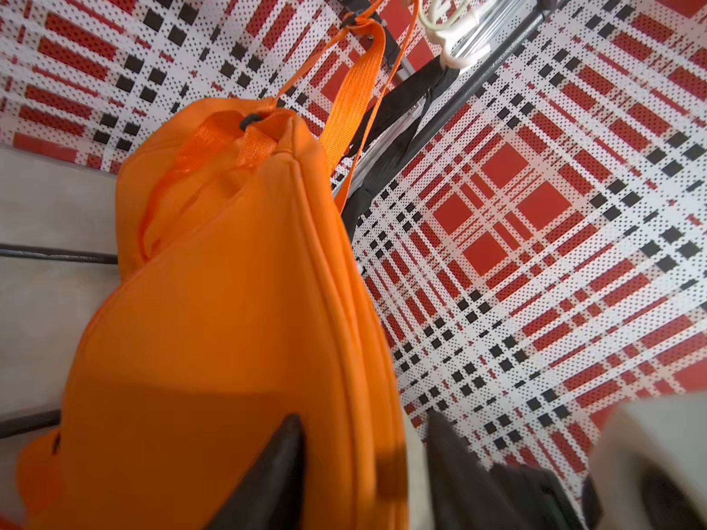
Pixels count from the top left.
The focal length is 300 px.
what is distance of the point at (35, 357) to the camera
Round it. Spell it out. thirty-one centimetres
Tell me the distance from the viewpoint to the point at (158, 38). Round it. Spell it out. forty-three centimetres
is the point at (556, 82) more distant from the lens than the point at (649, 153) yes
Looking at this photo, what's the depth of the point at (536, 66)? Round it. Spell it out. sixty centimetres
